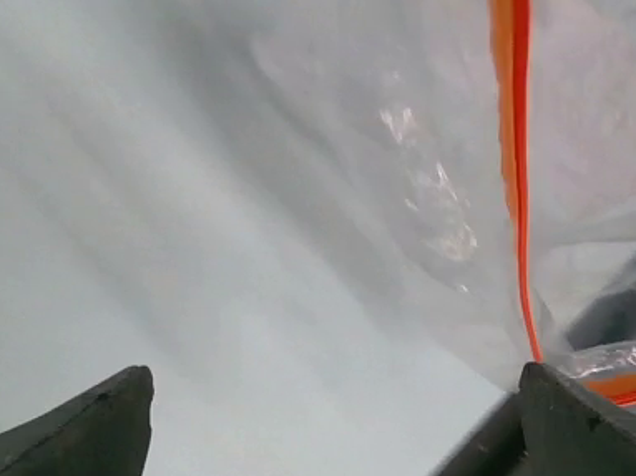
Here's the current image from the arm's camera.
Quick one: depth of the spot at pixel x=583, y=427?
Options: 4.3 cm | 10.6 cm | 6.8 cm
10.6 cm
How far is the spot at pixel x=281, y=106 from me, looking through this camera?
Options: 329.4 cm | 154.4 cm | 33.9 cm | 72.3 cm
33.9 cm
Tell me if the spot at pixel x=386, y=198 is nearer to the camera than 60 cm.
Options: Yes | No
Yes
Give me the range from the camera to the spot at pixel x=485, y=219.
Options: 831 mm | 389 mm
389 mm
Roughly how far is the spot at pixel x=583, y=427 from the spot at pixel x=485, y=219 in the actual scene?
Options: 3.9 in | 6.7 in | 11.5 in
11.5 in
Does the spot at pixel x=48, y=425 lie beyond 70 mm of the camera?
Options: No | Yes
Yes
